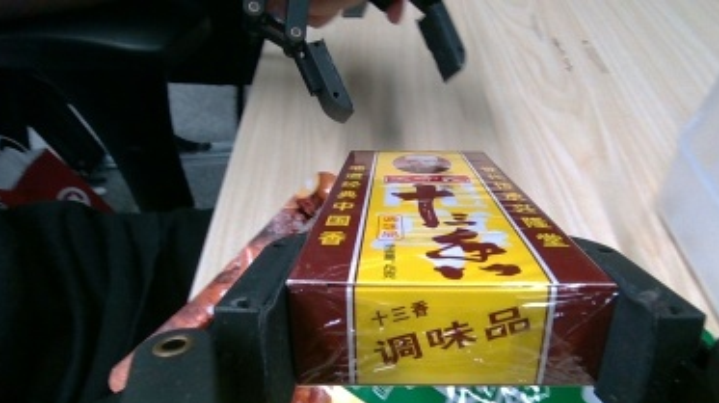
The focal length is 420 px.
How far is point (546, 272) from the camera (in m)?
0.08
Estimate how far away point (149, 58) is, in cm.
31.9
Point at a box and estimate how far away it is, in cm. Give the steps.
Pixel: (450, 294)
Opposite edges: (295, 268), (596, 268)
Size in pixels = 596 - 295 = 301 px
Actual size ≈ 5.8 cm
Depth = focal length · actual size / size in pixels = 420 · 5.8 / 301 = 8.1 cm
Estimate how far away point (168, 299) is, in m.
0.29
